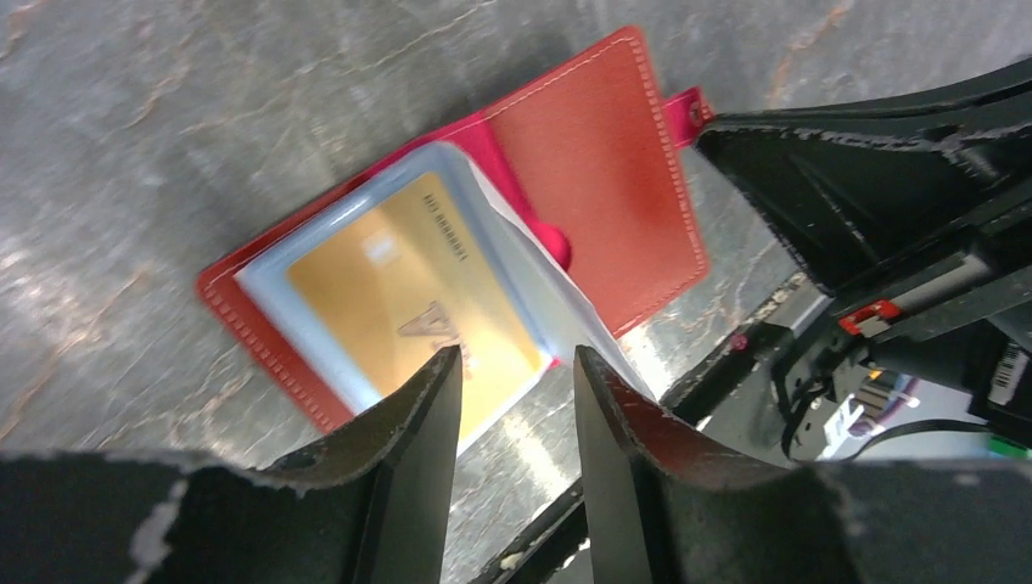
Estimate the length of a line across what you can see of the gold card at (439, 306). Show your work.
Physical size: about 5.3 cm
Endpoints: (358, 365), (492, 270)
Size in the image = sqrt((492 - 358)^2 + (365 - 270)^2) = 164 px
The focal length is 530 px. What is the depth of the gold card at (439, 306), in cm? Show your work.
Distance = focal length * physical size / size in the image = 530 * 5.3 / 164 = 17.1 cm
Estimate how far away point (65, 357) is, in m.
0.134
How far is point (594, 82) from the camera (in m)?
0.167
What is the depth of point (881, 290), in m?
0.176
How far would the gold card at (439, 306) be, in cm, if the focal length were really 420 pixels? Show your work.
Distance = focal length * physical size / size in the image = 420 * 5.3 / 164 = 13.6 cm
